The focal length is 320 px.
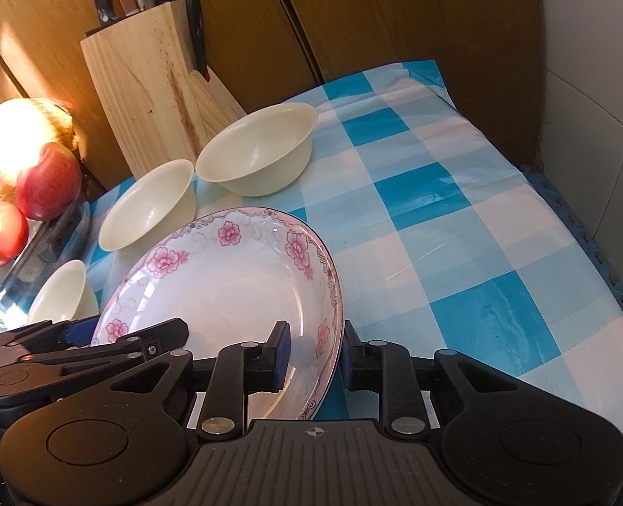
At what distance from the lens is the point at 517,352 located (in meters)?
0.130

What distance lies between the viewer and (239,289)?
0.186 metres

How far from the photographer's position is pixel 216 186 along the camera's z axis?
31.9 cm

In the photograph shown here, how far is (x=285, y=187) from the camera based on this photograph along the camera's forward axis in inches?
10.83

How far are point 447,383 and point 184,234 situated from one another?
18.3 cm

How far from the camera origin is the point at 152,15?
22.1 cm

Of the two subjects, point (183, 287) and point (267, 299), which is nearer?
point (267, 299)

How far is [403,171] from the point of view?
239mm

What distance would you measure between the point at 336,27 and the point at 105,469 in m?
0.427

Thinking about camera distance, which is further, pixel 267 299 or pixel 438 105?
pixel 438 105

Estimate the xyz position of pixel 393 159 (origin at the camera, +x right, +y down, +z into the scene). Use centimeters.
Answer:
(6.7, -7.7, 25.3)

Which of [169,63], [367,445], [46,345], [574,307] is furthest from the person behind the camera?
[169,63]

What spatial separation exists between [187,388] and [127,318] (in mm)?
139

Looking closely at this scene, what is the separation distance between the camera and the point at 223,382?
2.89 inches

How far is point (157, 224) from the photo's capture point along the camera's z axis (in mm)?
229

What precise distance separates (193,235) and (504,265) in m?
0.194

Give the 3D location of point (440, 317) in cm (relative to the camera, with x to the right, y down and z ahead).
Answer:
(6.8, 3.4, 15.8)

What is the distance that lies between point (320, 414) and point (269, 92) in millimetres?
381

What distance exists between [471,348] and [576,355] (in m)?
0.060

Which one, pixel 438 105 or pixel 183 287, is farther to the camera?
pixel 438 105

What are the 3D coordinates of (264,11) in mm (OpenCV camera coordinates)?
(-56, -286, 301)

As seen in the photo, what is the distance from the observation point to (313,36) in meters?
0.329

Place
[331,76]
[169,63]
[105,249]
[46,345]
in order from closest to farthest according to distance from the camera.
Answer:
[46,345] < [105,249] < [169,63] < [331,76]
